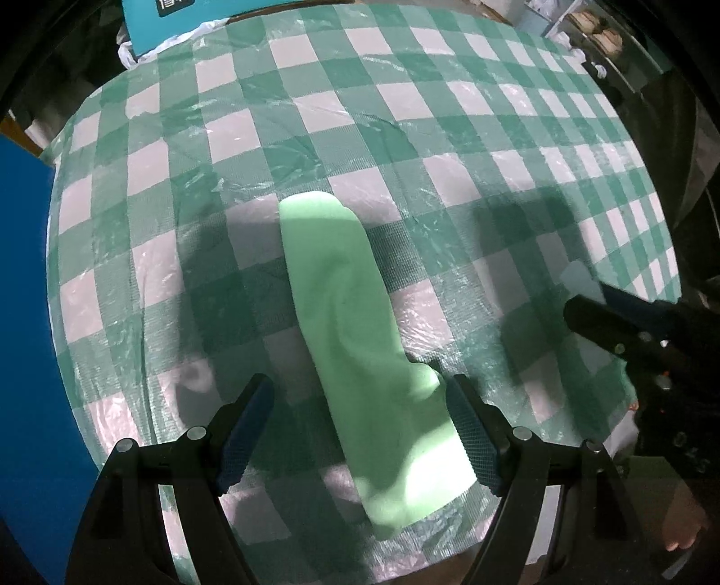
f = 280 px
### What distance separates the light green sock at (x=350, y=343) from the camera? No need to be exact. Tell me briefly.
The light green sock at (x=350, y=343) is at a depth of 11 cm.

### What distance separates the green-and-white checked tablecloth at (x=406, y=113) from the camera? No need to be exact. Tell me briefly.
The green-and-white checked tablecloth at (x=406, y=113) is at a depth of 15 cm.

### What distance separates point (x=553, y=362) from the camera? No need to be exact. Tell me briefly.
Point (x=553, y=362) is at a depth of 14 cm.

### What distance separates point (x=334, y=493) from the camera? No need to be exact. Tell me briefly.
Point (x=334, y=493) is at a depth of 11 cm.

### What distance separates point (x=441, y=281) from the camera? No need to be exact. Tell me briefly.
Point (x=441, y=281) is at a depth of 14 cm.

### What distance separates point (x=356, y=128) from the camera? No need to be exact. Tell me briefly.
Point (x=356, y=128) is at a depth of 14 cm.

### Tell me how far into the scene point (x=165, y=114) sits, measured from the camera. No need to be exact. Tell me briefly.
Looking through the camera, point (x=165, y=114) is about 12 cm away.

